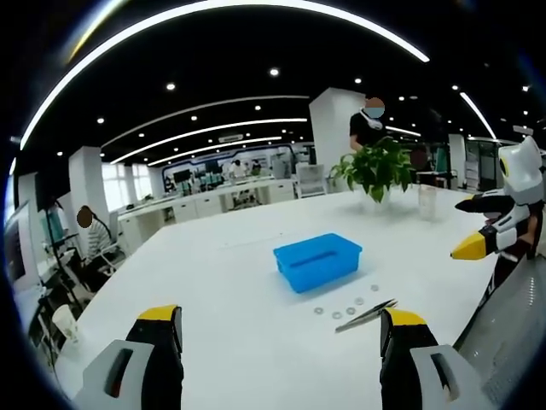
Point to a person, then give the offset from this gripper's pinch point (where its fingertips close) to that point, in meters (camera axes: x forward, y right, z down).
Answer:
(368, 128), offset (1.307, 0.819, -0.948)

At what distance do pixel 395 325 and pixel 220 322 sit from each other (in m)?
0.291

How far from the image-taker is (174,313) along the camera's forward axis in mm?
80

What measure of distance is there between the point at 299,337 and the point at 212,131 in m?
5.652

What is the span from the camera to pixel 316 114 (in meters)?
3.452

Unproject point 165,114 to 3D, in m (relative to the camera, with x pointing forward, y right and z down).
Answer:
(2.769, -2.566, -2.307)

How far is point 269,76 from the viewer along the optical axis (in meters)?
2.467

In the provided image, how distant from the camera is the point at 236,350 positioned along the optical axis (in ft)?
0.694

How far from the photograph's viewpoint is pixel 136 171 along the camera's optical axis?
4097 millimetres

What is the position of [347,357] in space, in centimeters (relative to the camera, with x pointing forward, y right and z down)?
(17.8, 8.6, 18.1)

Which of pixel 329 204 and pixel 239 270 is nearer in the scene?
pixel 239 270

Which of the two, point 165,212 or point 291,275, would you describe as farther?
point 165,212

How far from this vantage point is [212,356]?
19.7 cm

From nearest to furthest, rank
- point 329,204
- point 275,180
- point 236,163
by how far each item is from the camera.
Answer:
point 329,204 < point 275,180 < point 236,163

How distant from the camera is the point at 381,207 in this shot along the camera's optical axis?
743 mm

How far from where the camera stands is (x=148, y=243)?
2.346 feet

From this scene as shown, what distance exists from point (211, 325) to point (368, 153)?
0.785 m

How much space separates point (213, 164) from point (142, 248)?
4.987 metres
